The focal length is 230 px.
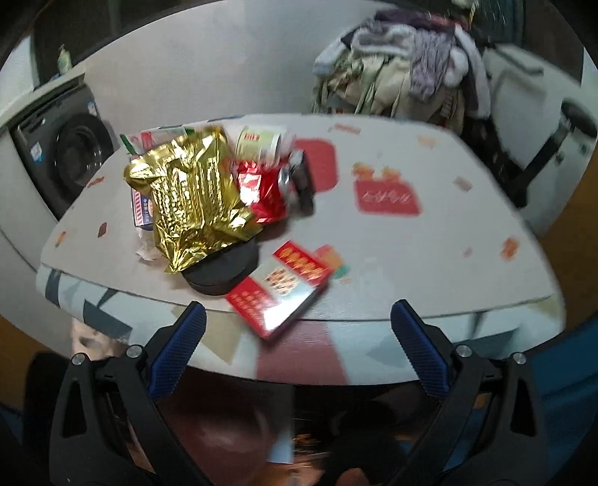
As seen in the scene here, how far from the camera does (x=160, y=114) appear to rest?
974 mm

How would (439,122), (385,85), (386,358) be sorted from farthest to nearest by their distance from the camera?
(439,122), (385,85), (386,358)

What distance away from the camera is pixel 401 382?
17.0 cm

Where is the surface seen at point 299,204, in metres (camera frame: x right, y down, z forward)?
(0.000, -0.044, 0.288)

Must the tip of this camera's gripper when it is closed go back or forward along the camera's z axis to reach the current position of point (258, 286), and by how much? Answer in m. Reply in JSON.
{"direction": "forward", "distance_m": 0.073}

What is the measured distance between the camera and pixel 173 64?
780 mm

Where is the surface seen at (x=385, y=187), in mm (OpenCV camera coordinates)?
(129, -78, 324)

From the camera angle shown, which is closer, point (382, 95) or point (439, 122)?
point (382, 95)

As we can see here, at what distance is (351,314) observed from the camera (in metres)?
0.207

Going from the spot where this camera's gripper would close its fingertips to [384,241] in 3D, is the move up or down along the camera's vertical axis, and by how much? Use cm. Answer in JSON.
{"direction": "up", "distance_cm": 3.4}

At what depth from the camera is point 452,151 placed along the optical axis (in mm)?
417

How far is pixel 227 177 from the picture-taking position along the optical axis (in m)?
0.231

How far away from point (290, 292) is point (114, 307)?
0.751 ft

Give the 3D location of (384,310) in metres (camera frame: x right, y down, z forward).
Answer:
(0.083, 0.069, 0.206)

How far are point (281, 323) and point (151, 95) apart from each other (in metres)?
1.343

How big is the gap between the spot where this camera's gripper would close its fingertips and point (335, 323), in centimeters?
9.1

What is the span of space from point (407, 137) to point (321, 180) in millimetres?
279

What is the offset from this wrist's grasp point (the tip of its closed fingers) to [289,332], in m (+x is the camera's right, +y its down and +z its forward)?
(-0.010, 0.049, 0.071)

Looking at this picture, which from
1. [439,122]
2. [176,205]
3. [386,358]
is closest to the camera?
[386,358]

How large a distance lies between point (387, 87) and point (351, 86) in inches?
6.20

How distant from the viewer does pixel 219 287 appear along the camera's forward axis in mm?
213

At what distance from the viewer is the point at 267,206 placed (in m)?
0.249

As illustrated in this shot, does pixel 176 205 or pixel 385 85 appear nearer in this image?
pixel 176 205

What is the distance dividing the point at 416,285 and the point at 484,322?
100 millimetres

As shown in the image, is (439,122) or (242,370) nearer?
(242,370)

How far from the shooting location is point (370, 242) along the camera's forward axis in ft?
0.850

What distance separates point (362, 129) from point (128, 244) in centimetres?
50.7
